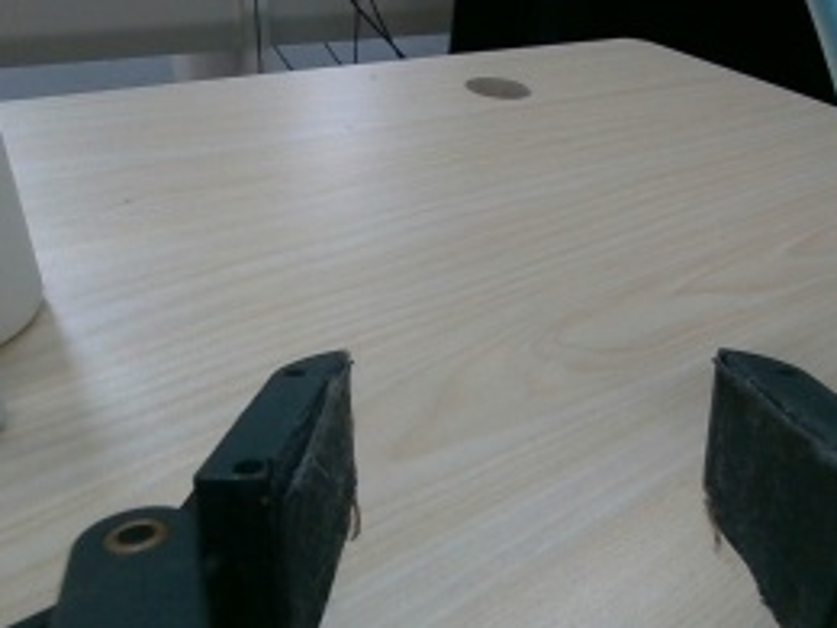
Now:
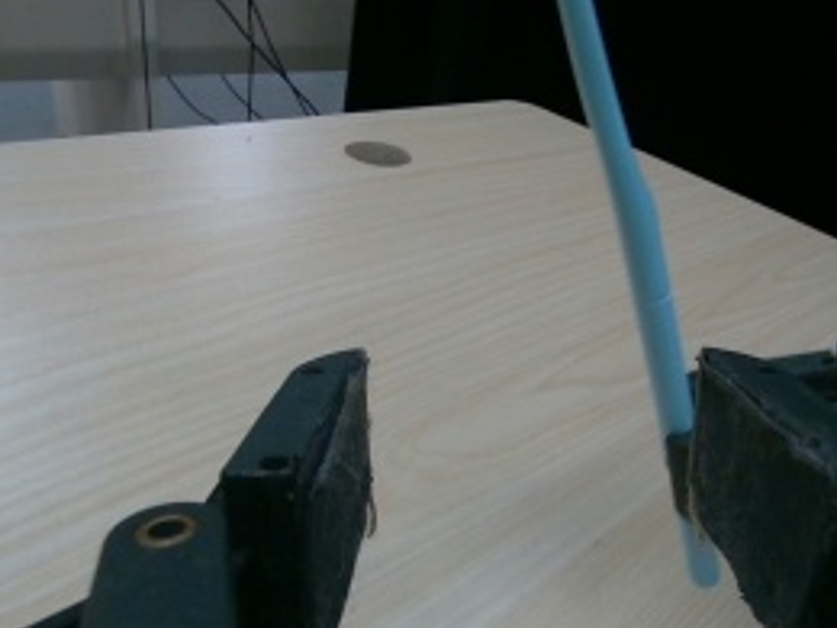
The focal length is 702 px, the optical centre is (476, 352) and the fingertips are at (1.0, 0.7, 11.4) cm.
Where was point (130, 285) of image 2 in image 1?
[278, 200]
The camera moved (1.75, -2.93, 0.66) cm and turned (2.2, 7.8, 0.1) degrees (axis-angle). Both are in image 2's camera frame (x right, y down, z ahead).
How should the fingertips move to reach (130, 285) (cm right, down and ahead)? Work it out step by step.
Match in image 1: (278, 200)
Lens distortion: small
Corrected for the turn = (278, 200) rotated by (-2.2, -7.8, -0.1) degrees = (172, 222)
Disparity in y = 222 - 285 = -63 px
Pixels from centre = 222 - 352 = -130 px
Depth = (focal length * move down - pixels from centre * move ahead) / disparity = (702 * (-2.93) - (-130) * 0.66) / (-63) = (-2056.86 - (-85.8)) / (-63) = -1971.06 / (-63) = 31.3 cm
Right of the camera = (x - centre x) * depth / focal length = (130 - 476) * 31.3 / 702 = -15.4 cm
Down from the camera = (y - centre y) * depth / focal length = (285 - 352) * 31.3 / 702 = -3.0 cm
Offset = (right, down, depth) - fingertips = (-15.4, -3.0, 31.3) - (1.0, 0.7, 11.4) = (-16.4, -3.7, 19.9) cm
Would the fingertips close on that exact spot? no
